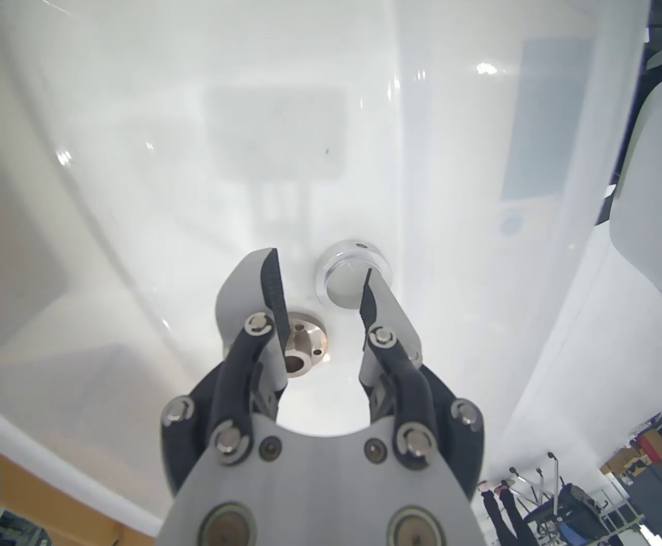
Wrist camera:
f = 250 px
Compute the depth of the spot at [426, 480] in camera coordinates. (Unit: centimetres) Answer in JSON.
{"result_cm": 5}

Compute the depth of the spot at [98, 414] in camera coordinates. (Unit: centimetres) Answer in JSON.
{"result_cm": 15}

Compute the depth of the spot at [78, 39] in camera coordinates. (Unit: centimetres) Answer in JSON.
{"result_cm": 9}

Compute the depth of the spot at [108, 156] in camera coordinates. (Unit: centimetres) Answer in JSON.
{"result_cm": 12}

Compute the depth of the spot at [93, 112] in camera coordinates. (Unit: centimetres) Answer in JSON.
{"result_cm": 11}

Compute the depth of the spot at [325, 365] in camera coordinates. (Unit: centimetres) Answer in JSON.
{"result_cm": 21}

